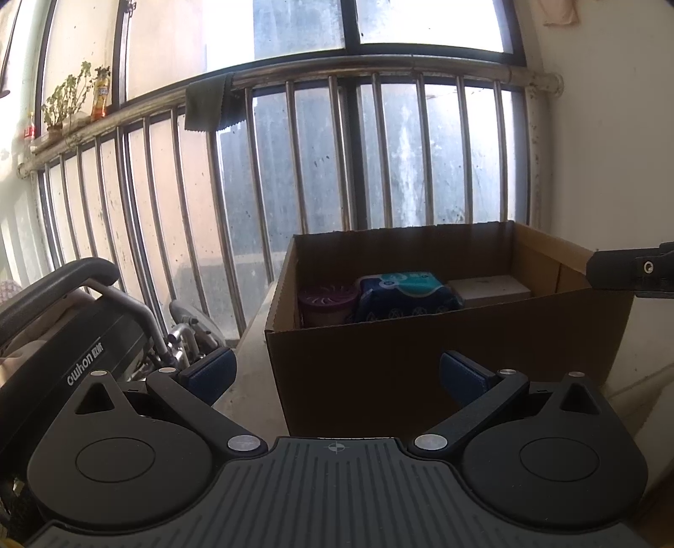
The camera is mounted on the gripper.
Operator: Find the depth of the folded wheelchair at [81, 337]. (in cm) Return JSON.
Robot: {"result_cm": 30.4}
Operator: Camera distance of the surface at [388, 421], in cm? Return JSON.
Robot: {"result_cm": 18.7}
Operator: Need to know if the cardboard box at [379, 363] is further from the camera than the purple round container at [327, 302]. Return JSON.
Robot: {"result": false}
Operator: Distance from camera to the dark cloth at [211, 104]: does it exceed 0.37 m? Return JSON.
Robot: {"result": true}
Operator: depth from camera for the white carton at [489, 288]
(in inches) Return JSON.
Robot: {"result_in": 14.6}
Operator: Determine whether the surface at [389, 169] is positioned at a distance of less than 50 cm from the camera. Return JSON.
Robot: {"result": false}
